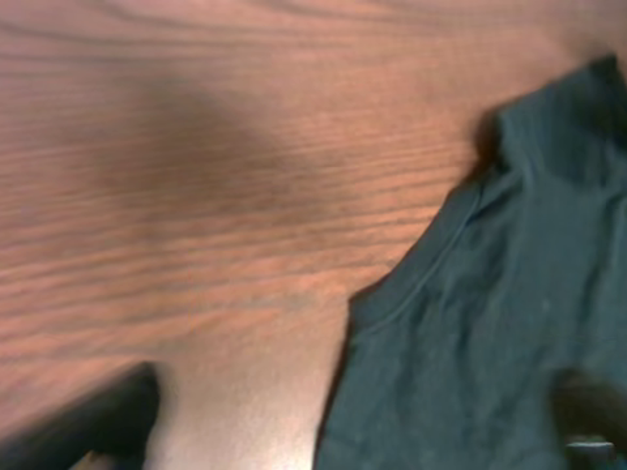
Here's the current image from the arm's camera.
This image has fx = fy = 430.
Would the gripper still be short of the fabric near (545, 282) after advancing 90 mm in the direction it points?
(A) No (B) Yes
(B)
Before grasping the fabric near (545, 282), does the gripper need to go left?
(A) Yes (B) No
(B)
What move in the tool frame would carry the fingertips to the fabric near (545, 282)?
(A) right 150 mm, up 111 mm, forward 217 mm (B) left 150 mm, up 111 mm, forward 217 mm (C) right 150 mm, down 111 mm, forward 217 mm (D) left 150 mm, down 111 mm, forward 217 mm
(C)
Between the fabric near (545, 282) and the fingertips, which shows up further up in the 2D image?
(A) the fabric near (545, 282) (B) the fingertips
(A)
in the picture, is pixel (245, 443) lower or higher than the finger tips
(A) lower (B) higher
(A)
